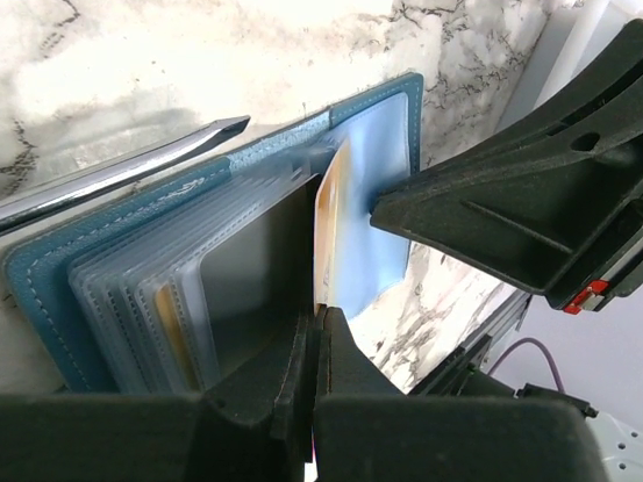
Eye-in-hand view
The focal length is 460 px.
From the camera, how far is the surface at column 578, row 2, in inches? It's about 13.0in away.
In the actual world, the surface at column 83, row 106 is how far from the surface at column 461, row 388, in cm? It's about 50.0cm.
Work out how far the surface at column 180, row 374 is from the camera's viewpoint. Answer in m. That's 0.112m.
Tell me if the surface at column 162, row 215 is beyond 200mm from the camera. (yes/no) no
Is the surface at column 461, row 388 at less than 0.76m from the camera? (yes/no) yes
